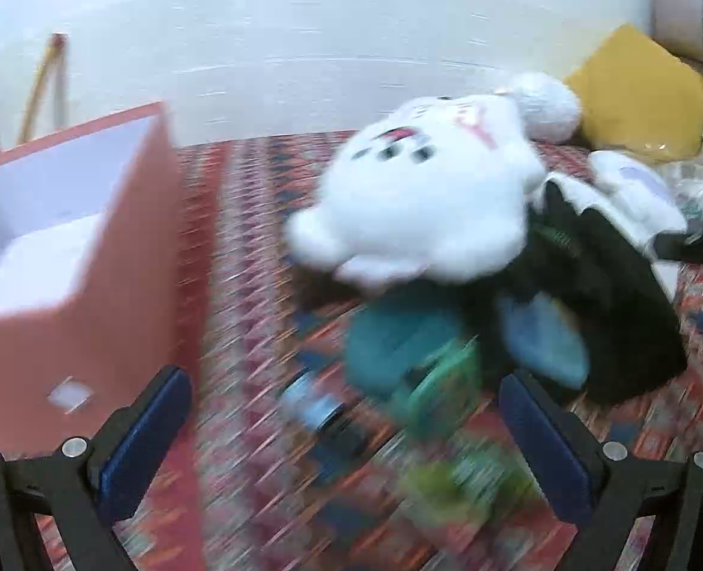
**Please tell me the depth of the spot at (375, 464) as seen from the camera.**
It's roughly 7.9 inches from the lens.

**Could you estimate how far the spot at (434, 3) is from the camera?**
It's 22.0 inches away.

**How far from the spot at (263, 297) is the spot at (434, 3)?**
Roughly 25.8 inches in a straight line.

